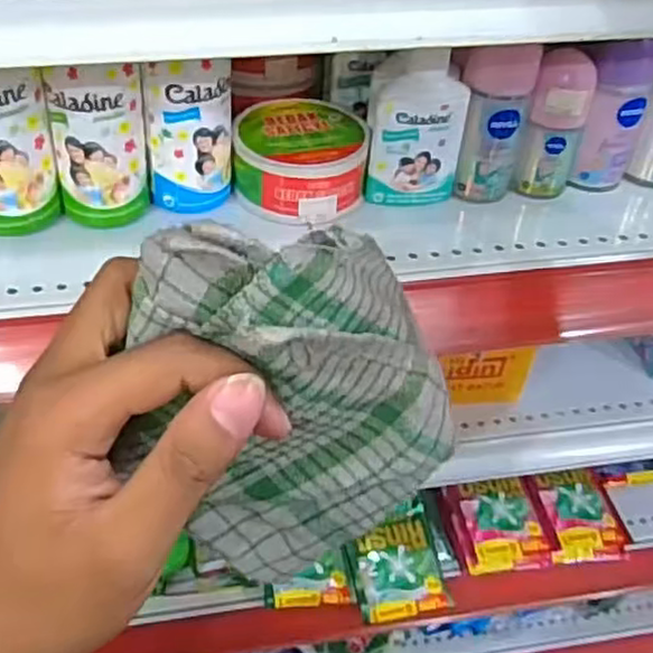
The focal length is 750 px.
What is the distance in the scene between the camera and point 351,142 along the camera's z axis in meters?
0.421

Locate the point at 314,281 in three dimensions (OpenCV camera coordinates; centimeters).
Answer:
(-0.5, -1.6, 24.4)

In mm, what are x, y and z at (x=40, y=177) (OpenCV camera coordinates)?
(-154, -81, 380)

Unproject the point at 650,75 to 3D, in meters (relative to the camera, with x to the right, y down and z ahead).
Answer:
(0.179, -0.143, 0.423)

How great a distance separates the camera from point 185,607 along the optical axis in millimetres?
641

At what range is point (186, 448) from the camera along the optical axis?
23.4cm

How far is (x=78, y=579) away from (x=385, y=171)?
0.917 ft

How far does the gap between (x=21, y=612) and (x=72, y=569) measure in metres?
0.024

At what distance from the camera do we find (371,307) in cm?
26.3

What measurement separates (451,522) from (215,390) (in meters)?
0.499

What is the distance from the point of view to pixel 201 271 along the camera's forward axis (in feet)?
0.781

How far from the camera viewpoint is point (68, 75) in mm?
344

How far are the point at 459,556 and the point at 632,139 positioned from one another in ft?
1.260

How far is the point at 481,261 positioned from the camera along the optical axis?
419 millimetres

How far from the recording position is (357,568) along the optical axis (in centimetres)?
65.3

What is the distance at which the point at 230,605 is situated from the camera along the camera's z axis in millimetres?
647
